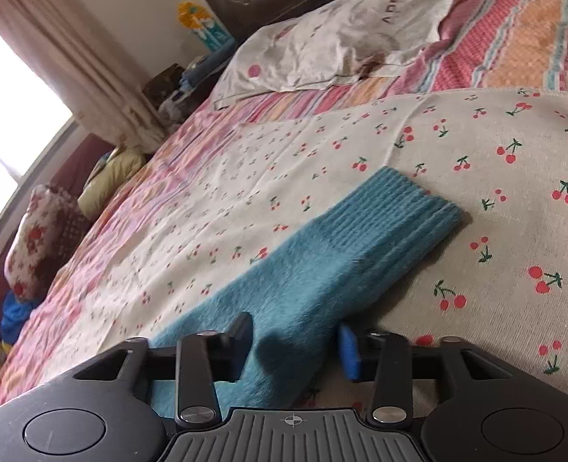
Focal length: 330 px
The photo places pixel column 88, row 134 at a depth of 174 cm.
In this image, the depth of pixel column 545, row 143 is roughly 13 cm.
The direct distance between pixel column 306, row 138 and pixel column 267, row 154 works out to 7 cm.
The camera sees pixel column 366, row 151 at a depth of 24 cm.
